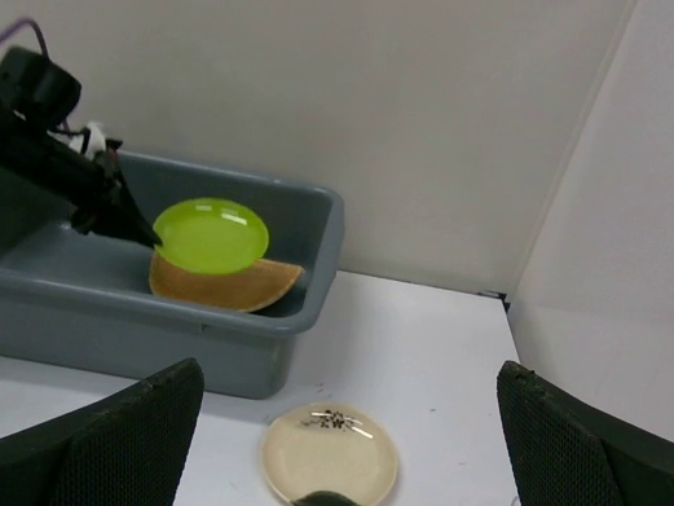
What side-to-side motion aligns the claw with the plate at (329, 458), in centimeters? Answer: Close to 3.9cm left.
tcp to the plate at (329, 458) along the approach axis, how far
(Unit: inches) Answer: 6.0in or so.
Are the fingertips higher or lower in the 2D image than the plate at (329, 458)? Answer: In the 2D image, the fingertips appear higher than the plate at (329, 458).
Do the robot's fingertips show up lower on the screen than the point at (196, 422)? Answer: No.
